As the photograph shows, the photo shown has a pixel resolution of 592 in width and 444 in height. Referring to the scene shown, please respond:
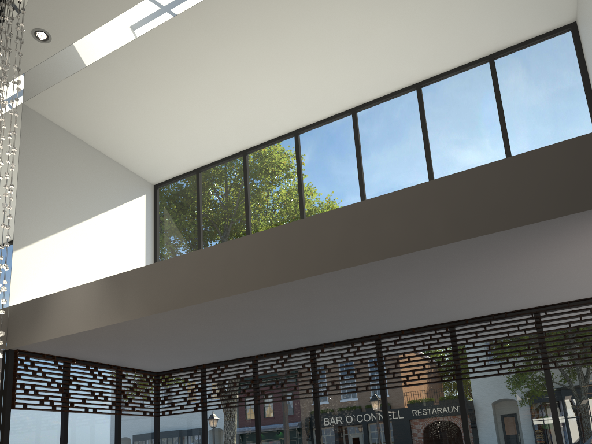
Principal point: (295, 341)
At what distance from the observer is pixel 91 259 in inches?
266

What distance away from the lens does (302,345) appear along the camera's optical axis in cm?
624

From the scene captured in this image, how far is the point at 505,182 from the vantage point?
3.29 metres

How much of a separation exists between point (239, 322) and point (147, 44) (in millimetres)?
3260

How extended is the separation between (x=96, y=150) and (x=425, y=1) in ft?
15.5

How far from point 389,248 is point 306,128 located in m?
4.12

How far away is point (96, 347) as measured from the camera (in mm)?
5660

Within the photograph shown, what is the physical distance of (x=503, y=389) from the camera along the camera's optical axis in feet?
17.2

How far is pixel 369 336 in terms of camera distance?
5966 millimetres

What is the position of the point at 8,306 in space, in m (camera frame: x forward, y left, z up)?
(5.60, 3.23, 0.40)

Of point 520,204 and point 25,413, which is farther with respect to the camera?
point 25,413

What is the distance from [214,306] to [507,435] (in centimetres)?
326

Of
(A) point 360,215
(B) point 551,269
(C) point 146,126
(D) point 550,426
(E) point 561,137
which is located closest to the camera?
(A) point 360,215

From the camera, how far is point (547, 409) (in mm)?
5015

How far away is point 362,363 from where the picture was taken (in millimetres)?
5930

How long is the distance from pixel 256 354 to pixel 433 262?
11.1 ft

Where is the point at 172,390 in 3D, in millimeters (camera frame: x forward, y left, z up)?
(7305, 1809, -714)

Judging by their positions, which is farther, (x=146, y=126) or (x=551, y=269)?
(x=146, y=126)

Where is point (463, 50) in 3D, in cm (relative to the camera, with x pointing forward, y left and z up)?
(582, -195, 340)

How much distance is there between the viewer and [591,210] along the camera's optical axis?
3.04 meters

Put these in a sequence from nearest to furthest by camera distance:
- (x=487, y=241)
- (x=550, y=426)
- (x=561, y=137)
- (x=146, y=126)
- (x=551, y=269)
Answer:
(x=487, y=241) → (x=551, y=269) → (x=550, y=426) → (x=561, y=137) → (x=146, y=126)

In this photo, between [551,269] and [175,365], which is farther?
[175,365]

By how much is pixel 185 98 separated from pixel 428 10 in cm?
301
